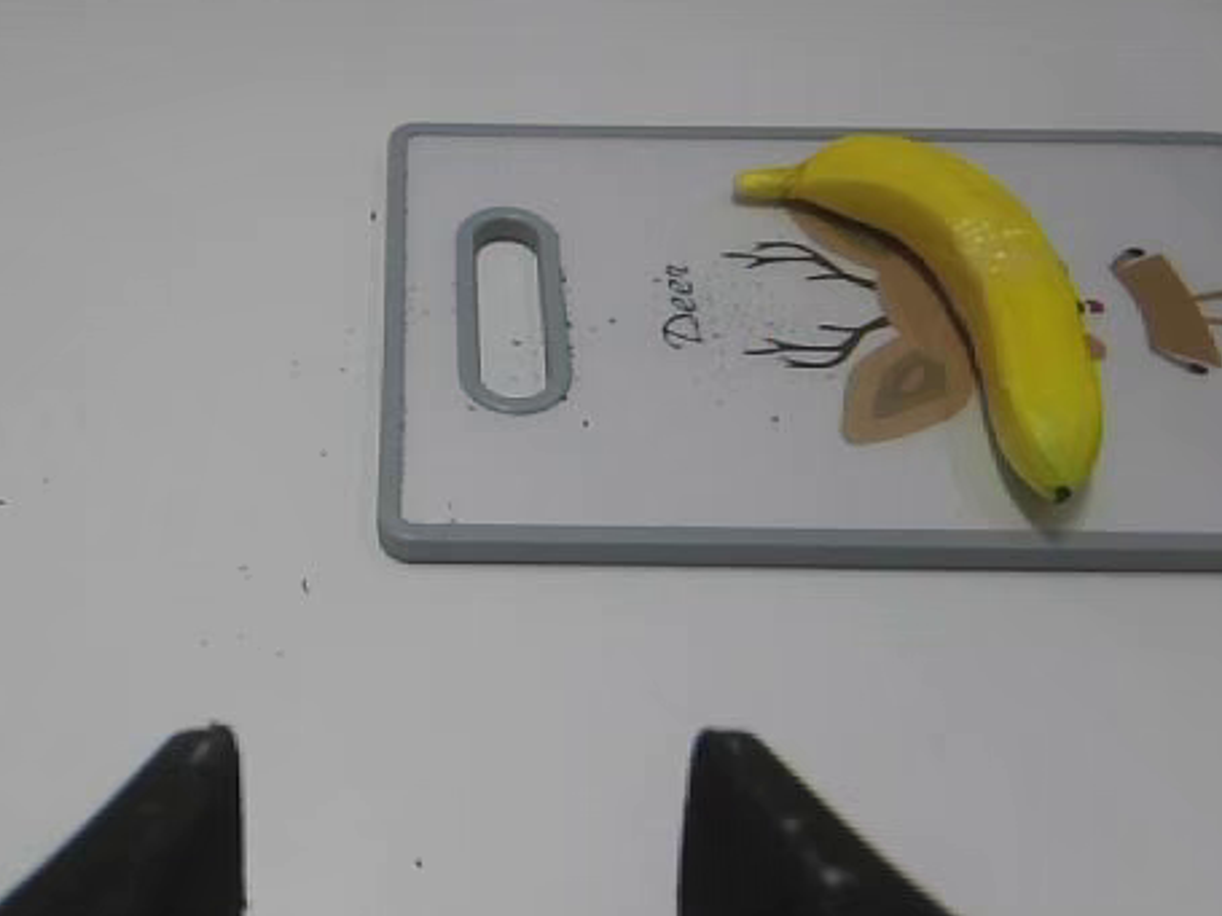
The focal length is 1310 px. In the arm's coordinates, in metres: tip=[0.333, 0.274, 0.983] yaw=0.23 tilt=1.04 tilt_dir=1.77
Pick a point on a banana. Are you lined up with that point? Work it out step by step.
Banana: at (981, 243)
Going straight down, the gripper lands: below the picture
Error right in the picture ≈ 0.201 m
Error up in the picture ≈ 0.313 m
Picture right, in the arm's axes = (cos(yaw), sin(yaw)) = (cos(0.23), sin(0.23)) = (0.974, 0.228)
Picture up, in the arm's axes = (-sin(yaw), cos(yaw)) = (-0.228, 0.974)
Move = error right × picture right + error up × picture up = 0.201 × (0.974, 0.228) + 0.313 × (-0.228, 0.974) = (0.124, 0.351) m
Goal = tip + move = (0.333, 0.274) + (0.124, 0.351) = (0.457, 0.625) m
Distance to move = √(0.124² + 0.351²) = 0.372 m
Lined up (within 0.02 m)? 0.372 ≥ 0.02, so no
